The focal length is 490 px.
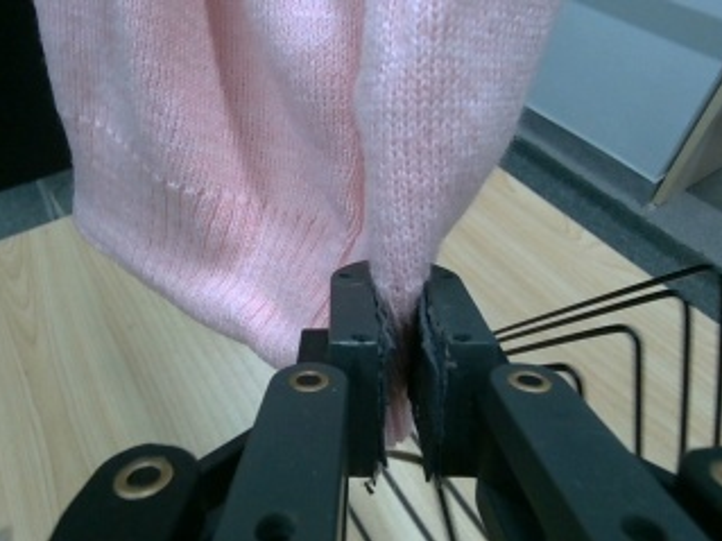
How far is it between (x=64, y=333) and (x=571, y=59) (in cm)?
144.2

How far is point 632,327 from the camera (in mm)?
403

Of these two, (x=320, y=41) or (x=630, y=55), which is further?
(x=630, y=55)

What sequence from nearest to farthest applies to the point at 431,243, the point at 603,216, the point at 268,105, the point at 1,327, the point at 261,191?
the point at 431,243 < the point at 268,105 < the point at 261,191 < the point at 1,327 < the point at 603,216

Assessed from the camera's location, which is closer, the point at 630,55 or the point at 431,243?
the point at 431,243

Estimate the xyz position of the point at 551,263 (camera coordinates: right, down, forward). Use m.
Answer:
(0.172, -0.006, 0.448)

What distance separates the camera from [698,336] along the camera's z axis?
1.303 feet

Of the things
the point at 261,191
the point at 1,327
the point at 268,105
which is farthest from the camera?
the point at 1,327

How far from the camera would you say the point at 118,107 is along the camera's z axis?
0.411 feet

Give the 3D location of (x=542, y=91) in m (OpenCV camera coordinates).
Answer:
(0.551, -0.545, 1.505)

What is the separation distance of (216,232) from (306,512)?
0.113 m

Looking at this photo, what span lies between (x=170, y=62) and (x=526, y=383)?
0.345ft

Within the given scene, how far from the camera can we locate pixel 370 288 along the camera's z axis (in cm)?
9.6

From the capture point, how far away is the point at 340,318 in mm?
85

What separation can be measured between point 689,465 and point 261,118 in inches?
4.44

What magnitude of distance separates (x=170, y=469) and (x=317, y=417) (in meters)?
0.018

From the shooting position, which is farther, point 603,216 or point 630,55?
point 603,216

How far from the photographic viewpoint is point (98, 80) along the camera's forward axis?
12.1cm

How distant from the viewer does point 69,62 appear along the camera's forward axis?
0.116m

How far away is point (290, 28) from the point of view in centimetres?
9.4

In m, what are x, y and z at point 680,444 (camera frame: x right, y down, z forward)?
(0.218, 0.119, 0.338)

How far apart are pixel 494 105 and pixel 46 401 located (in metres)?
0.385

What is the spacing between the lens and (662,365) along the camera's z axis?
0.379m
